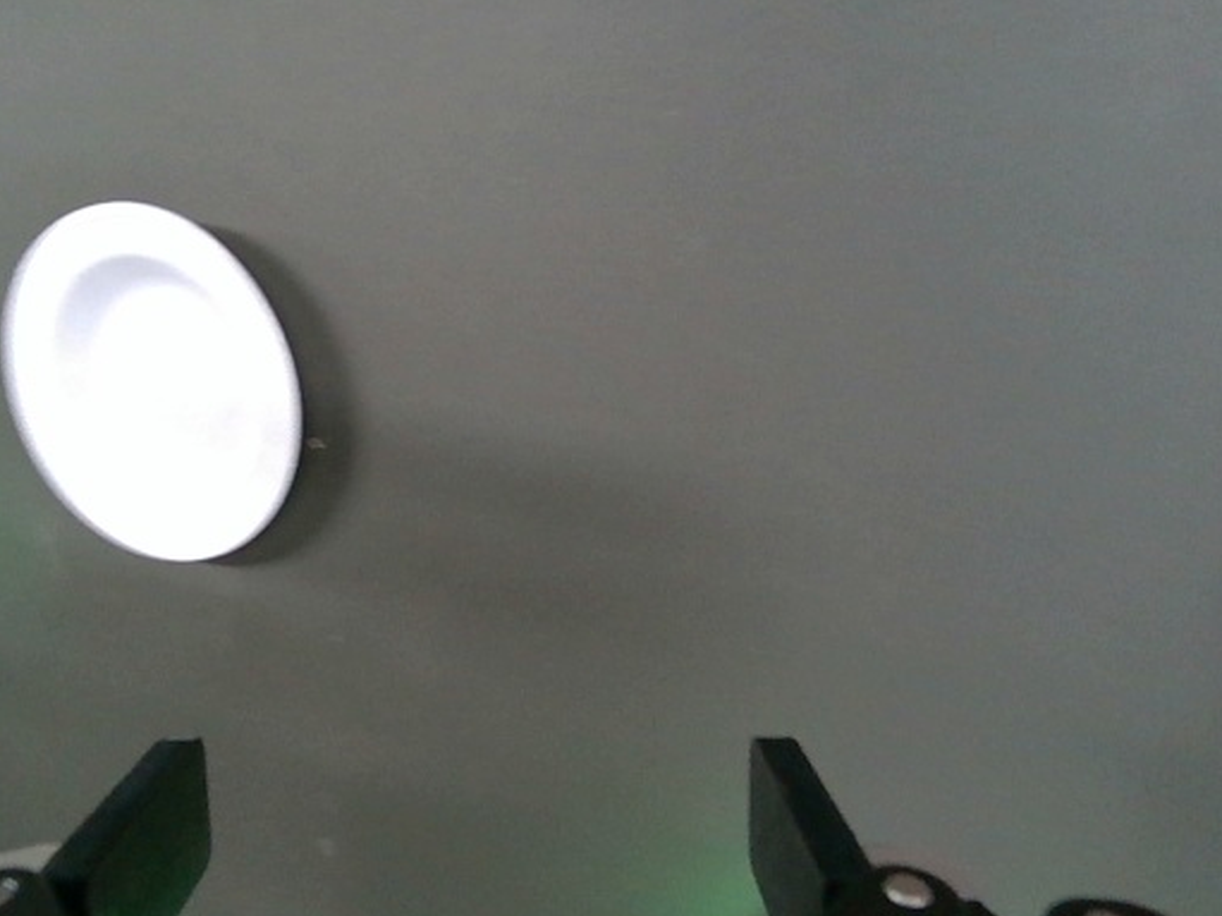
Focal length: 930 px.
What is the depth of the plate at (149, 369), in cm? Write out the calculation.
True size ≈ 22.1 cm
Opposite edges: (68, 215), (234, 548)
Size in the image = sqrt((234 - 68)^2 + (548 - 215)^2) = 372 px
Depth = focal length * true size / size in the image = 930 * 22.1 / 372 = 55.2 cm
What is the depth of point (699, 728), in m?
0.513
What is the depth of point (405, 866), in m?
0.625
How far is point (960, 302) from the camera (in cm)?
41.1
